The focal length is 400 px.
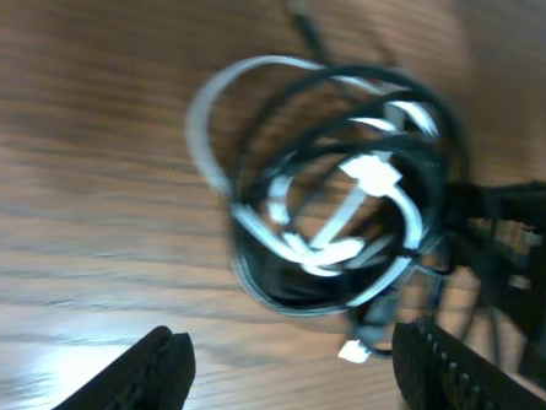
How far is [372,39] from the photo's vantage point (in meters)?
0.201

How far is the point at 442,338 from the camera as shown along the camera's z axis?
0.247 feet

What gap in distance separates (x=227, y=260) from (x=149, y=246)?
3.5 centimetres

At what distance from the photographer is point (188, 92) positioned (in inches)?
6.57

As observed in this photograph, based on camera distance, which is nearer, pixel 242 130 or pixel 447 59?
pixel 242 130

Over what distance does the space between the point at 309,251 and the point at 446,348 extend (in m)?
0.122

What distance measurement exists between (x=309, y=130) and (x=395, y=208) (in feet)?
0.209

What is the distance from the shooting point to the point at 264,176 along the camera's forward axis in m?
0.181

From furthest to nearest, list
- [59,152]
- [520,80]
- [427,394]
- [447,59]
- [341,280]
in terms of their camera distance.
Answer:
[520,80], [447,59], [341,280], [59,152], [427,394]

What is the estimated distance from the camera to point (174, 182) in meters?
0.169

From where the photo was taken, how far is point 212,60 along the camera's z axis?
16.9 cm

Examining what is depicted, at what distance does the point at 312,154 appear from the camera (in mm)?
185

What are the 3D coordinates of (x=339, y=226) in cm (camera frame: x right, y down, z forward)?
(3.4, 1.1, 20.4)

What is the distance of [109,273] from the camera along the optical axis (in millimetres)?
162

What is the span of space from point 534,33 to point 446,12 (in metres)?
0.080

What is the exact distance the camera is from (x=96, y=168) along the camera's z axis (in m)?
0.156

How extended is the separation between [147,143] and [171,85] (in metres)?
0.025

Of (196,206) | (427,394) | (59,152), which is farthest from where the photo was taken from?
(196,206)

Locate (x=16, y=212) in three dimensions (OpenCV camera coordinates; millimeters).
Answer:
(-93, 3, 147)

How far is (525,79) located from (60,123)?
0.885 feet

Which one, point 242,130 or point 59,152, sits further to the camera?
point 242,130

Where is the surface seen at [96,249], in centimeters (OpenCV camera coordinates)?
(-7.0, 1.8, 15.9)

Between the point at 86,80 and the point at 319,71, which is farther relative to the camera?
the point at 319,71
